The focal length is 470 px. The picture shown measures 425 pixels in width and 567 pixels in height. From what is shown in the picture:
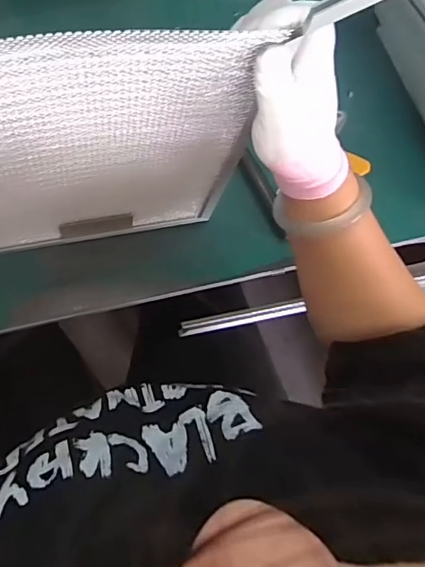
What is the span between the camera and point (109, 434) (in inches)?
14.40

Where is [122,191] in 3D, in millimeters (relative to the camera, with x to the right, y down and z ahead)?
(-94, -96, 467)

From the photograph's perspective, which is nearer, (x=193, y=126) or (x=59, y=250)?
(x=193, y=126)

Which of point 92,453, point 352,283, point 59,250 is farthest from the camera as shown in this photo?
point 59,250

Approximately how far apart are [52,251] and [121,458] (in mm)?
287

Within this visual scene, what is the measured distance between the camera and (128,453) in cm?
35.6

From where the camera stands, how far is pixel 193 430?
1.222 ft

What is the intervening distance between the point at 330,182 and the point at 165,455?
22.9 centimetres

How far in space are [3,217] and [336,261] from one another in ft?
1.070

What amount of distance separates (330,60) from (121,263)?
361 mm

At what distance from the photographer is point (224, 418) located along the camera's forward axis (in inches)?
14.41

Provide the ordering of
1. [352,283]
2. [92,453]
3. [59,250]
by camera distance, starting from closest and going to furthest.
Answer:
1. [92,453]
2. [352,283]
3. [59,250]

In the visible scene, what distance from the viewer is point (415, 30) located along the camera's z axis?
604 millimetres

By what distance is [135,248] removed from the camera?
586 millimetres

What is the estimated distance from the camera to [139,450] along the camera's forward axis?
0.366 meters

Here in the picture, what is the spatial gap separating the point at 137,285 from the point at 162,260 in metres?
0.044

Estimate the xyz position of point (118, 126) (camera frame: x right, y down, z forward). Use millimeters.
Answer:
(-76, -126, 353)

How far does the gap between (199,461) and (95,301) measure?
267mm

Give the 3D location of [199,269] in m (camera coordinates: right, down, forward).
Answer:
(-0.022, -0.022, 0.606)

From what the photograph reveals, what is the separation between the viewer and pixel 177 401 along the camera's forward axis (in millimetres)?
395

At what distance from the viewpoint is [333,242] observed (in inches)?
16.24
